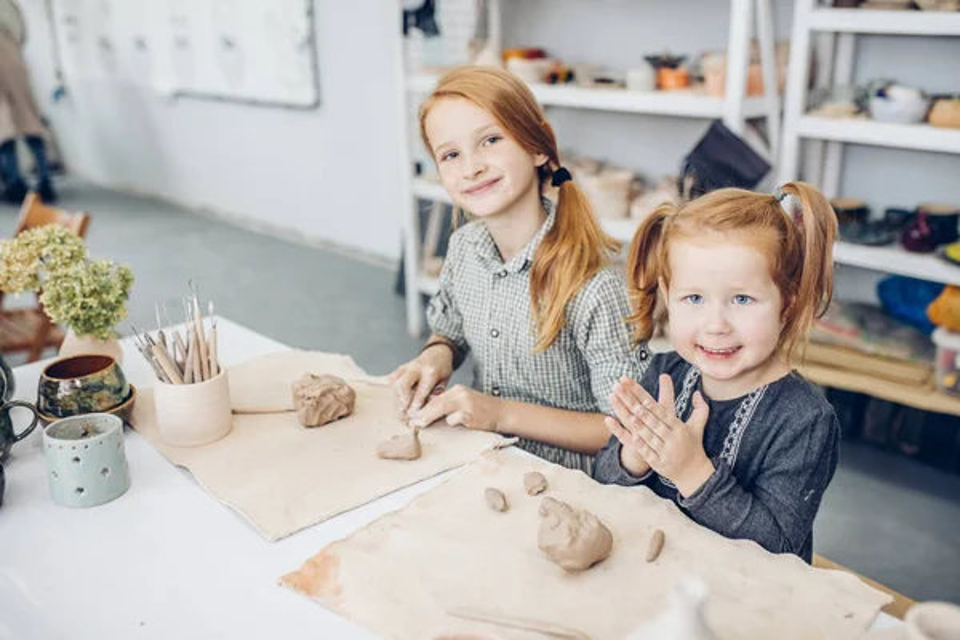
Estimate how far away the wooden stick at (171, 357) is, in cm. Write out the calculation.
Opposite edges: (158, 330), (180, 384)
Actual span ≈ 8.3 cm
Apparent span = sqrt((180 - 158)^2 + (384 - 330)^2) = 58 px
Focal length ≈ 840 px
Depth = focal length * actual span / apparent span = 840 * 8.3 / 58 = 120.2 cm
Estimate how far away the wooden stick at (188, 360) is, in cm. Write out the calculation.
Opposite edges: (191, 330), (188, 384)
Actual span ≈ 7.7 cm
Apparent span = sqrt((191 - 188)^2 + (384 - 330)^2) = 54 px
Depth = focal length * actual span / apparent span = 840 * 7.7 / 54 = 119.8 cm
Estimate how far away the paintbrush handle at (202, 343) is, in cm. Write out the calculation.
Opposite edges: (196, 295), (206, 380)
Actual span ≈ 12.1 cm
Apparent span = sqrt((206 - 196)^2 + (380 - 295)^2) = 86 px
Depth = focal length * actual span / apparent span = 840 * 12.1 / 86 = 118.2 cm
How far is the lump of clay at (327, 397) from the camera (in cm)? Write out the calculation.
Opposite edges: (292, 399), (355, 399)
Actual span ≈ 9.4 cm
Apparent span = 355 - 292 = 63 px
Depth = focal length * actual span / apparent span = 840 * 9.4 / 63 = 125.3 cm
